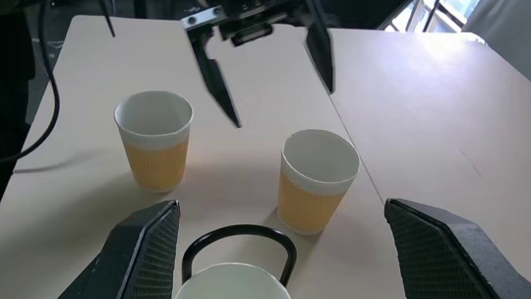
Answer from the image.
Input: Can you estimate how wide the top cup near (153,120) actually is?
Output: 2.4in
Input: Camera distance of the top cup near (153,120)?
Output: 16.1in
